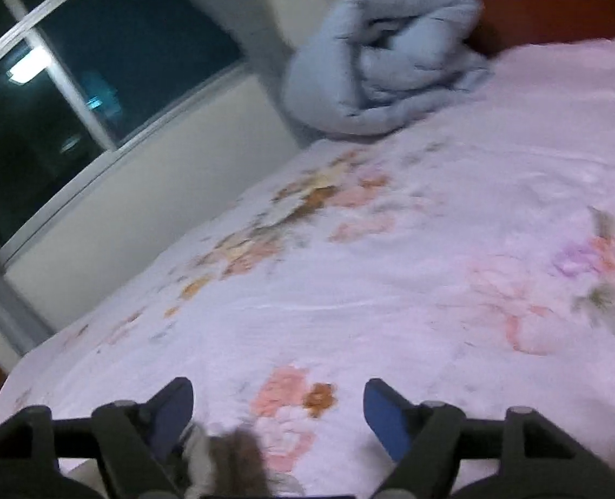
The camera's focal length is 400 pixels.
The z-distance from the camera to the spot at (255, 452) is 26.8cm.
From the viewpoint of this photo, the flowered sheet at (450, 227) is 39.4cm away.
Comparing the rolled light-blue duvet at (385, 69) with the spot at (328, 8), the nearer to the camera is the rolled light-blue duvet at (385, 69).
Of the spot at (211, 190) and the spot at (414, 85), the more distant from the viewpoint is the spot at (211, 190).
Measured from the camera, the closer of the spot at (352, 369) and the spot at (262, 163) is the spot at (352, 369).
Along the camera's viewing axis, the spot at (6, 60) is 138.0cm out.
